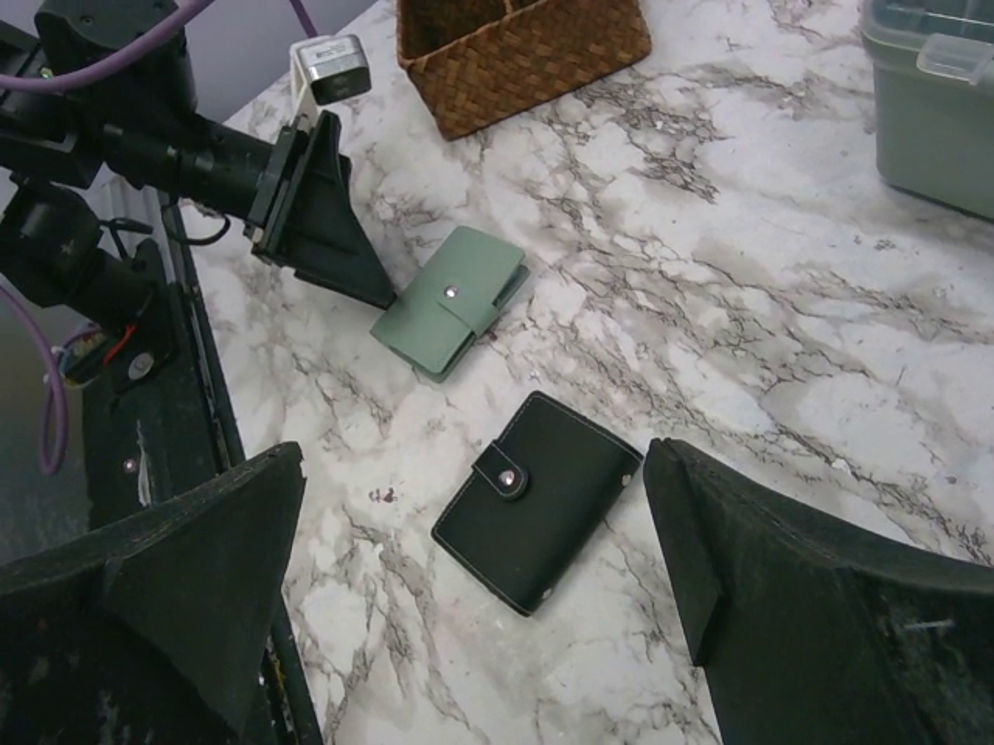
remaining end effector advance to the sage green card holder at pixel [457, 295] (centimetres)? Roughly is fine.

23 centimeters.

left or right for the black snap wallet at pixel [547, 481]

Right.

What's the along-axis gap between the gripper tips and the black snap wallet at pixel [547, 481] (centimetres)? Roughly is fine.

9 centimeters.

